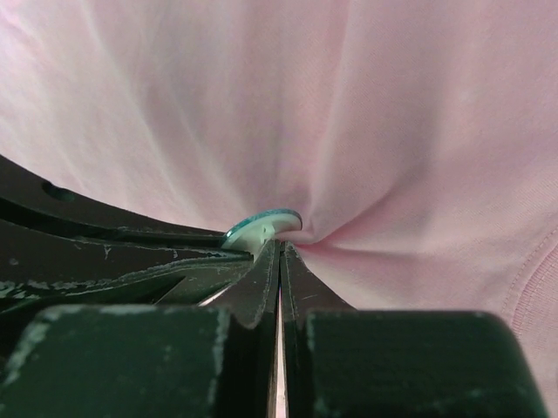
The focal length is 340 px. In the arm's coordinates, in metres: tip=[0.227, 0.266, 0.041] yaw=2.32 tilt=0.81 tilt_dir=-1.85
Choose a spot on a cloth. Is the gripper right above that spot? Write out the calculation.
Cloth: pixel (396, 121)
Where the gripper would land: (299, 238)
Error right in the image ~ 0.044 m
Error up in the image ~ 0.053 m
Image right, in the arm's axes = (cos(yaw), sin(yaw)) = (cos(2.32), sin(2.32)) = (-0.681, 0.732)
Image up, in the arm's axes = (-sin(yaw), cos(yaw)) = (-0.732, -0.681)
Move = error right * image right + error up * image up = 0.044 * (-0.681, 0.732) + 0.053 * (-0.732, -0.681) = (-0.069, -0.004) m
New position = tip + move = (0.227, 0.266) + (-0.069, -0.004) = (0.158, 0.262) m
Distance to move = sqrt((-0.069)**2 + (-0.004)**2) = 0.069 m
Lined up (within 0.02 m)? 0.069 >= 0.02, so no
